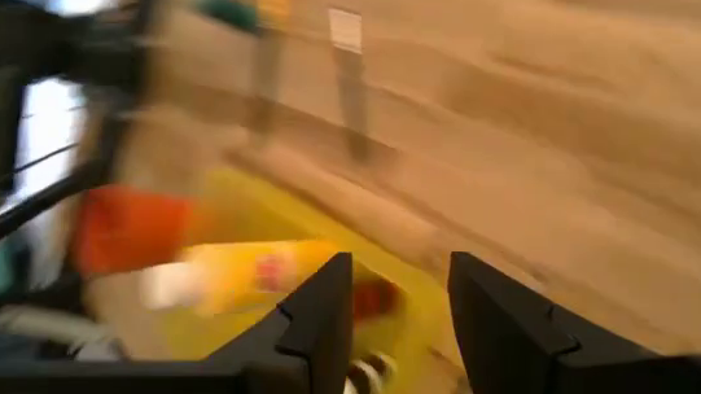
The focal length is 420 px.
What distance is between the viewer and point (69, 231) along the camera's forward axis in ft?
2.295

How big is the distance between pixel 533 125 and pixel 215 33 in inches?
15.87

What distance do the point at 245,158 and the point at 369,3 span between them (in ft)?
0.692

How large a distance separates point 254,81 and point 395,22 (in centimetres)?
18.3

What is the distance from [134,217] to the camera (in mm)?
385

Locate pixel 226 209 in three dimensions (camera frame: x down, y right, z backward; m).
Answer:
(0.012, -0.125, -0.429)

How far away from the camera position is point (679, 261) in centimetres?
23.5

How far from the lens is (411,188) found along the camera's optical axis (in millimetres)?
345

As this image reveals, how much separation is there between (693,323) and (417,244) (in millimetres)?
182

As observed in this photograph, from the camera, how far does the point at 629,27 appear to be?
0.257m

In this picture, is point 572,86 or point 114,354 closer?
point 572,86

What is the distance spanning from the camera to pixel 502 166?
30.1cm

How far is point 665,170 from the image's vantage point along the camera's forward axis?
242 mm

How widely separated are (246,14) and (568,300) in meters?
0.406

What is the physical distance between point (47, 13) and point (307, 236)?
446 mm

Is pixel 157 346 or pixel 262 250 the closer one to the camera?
pixel 262 250

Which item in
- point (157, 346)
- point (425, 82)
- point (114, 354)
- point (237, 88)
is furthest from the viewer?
point (114, 354)

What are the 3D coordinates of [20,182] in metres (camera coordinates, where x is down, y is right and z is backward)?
(-0.028, -0.628, -0.815)

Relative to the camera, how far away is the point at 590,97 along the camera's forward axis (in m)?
0.268

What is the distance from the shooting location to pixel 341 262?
96 mm

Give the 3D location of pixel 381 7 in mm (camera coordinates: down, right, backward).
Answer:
(-170, 28, -373)

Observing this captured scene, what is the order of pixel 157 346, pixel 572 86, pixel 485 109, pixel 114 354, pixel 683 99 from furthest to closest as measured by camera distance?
pixel 114 354, pixel 157 346, pixel 485 109, pixel 572 86, pixel 683 99

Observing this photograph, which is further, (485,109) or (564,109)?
(485,109)
